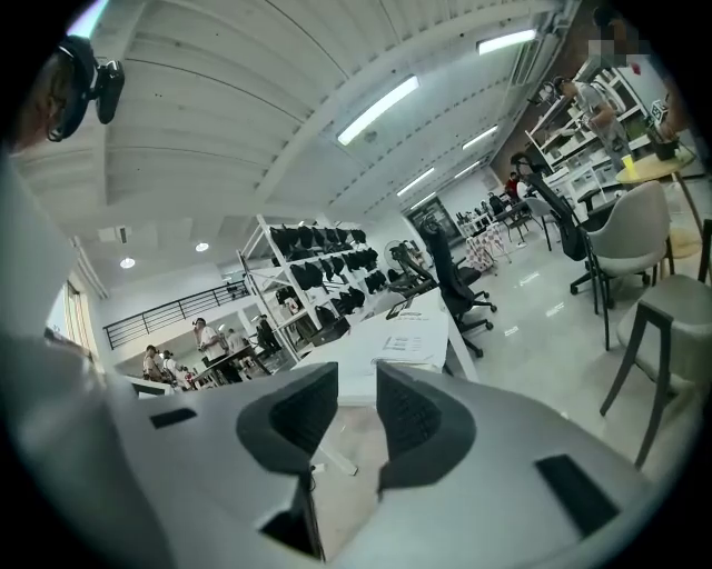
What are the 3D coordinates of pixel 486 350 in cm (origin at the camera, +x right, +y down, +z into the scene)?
(102.3, 54.6, 105.5)

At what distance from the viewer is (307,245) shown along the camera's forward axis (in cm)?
170.9

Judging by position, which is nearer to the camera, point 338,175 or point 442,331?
point 442,331

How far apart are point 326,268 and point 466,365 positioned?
1395 mm

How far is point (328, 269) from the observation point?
5.444 ft

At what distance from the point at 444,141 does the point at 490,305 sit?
413.6 cm

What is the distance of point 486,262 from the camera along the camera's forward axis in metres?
2.233

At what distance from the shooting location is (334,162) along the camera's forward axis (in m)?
2.427

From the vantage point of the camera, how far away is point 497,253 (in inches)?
84.04

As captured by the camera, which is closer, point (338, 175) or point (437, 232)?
point (437, 232)

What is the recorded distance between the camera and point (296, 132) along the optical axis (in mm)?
1557

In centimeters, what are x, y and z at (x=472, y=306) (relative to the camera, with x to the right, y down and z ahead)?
(92.8, 20.2, 116.7)

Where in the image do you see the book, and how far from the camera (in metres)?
[412, 339], 0.390 metres

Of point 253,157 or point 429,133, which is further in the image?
point 429,133

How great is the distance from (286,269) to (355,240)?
61.95 inches

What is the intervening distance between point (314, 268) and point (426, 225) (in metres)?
1.017

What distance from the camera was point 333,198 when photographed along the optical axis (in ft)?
11.506

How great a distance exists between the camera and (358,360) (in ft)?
1.644
